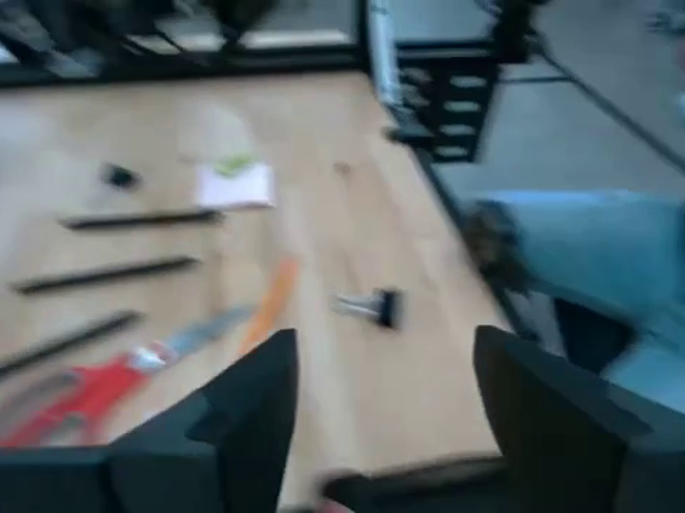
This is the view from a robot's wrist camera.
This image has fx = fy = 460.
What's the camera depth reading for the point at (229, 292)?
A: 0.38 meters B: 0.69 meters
A
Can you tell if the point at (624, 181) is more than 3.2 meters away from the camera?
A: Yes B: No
B
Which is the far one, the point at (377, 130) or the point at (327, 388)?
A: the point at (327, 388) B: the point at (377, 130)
B
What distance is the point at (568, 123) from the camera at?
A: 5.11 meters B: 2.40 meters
B
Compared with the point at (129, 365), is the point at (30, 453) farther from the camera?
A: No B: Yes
A
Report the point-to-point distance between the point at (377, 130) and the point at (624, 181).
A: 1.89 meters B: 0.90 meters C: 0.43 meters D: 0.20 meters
A
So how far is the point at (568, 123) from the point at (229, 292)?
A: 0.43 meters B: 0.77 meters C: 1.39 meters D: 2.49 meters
D
